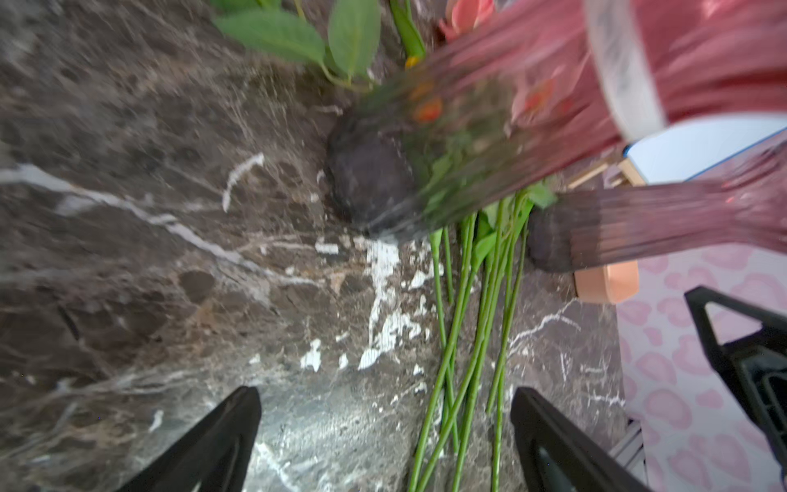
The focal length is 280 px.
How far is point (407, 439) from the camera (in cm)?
22.4
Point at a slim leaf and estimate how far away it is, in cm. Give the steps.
Position in the image: (353, 24)
Edges: (328, 38), (379, 38)
Size in pixels = 379 - 328 = 51 px
Real size ≈ 3.2 cm
Distance = focal length * real size / size in pixels = 280 * 3.2 / 51 = 17.6 cm
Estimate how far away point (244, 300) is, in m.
0.163
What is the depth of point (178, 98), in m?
0.154
